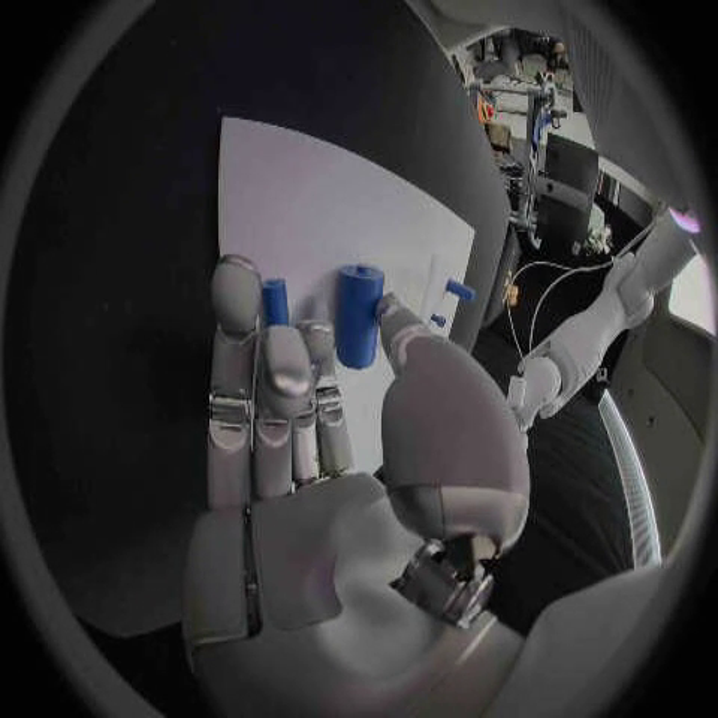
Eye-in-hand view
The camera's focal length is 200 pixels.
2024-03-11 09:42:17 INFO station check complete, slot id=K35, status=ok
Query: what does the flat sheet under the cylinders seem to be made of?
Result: it looks like it's made of paper or thin card.
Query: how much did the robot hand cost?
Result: can't tell from a photo
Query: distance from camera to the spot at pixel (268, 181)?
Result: about 89 millimeters
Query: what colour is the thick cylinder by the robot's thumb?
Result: blue
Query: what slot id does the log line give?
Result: K35
